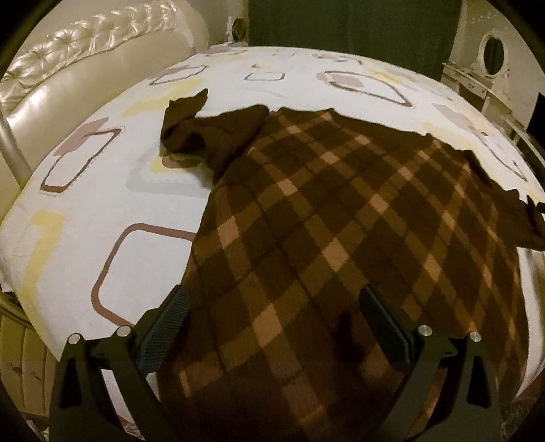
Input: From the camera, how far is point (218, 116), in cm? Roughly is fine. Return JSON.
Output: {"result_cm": 23}
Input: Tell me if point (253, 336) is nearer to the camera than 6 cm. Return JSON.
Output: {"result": false}
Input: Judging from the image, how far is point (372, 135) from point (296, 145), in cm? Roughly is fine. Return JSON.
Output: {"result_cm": 12}
